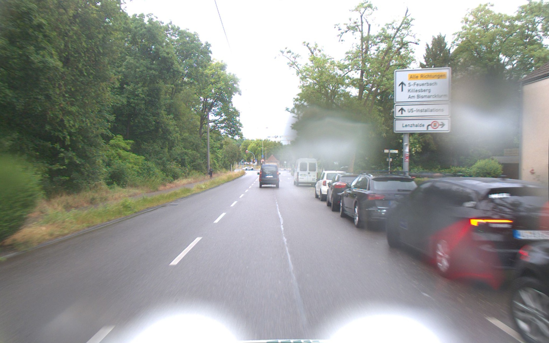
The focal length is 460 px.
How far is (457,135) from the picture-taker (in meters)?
36.2

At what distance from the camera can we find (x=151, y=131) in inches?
1791

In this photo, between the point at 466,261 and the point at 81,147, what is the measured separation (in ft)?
74.9

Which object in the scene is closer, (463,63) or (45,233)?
(45,233)

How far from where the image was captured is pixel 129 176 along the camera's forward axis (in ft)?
115

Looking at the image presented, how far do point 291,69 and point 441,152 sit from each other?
13790mm

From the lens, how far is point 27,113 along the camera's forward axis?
2197 centimetres

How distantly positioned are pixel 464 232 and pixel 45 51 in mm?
18223

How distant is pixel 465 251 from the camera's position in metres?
6.26

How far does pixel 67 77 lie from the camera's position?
23398 millimetres

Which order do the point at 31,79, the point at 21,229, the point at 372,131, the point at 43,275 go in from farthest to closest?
the point at 372,131 > the point at 31,79 > the point at 21,229 > the point at 43,275

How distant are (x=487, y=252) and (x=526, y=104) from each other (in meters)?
24.3

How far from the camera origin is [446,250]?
6863 millimetres

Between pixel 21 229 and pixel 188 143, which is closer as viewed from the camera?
pixel 21 229

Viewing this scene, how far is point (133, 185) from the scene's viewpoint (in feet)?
116

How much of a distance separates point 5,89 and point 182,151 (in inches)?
1740

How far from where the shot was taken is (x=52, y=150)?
77.6ft

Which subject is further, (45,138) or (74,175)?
(45,138)

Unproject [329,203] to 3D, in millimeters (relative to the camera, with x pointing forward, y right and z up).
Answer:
(20720, 2276, -1500)

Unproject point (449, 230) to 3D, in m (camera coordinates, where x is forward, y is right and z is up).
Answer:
(6.37, 2.35, -0.82)

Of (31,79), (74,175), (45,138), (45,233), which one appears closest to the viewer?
(45,233)

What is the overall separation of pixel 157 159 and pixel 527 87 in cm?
3636

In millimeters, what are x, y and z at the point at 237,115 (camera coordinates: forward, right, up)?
(77466, -6990, 8478)
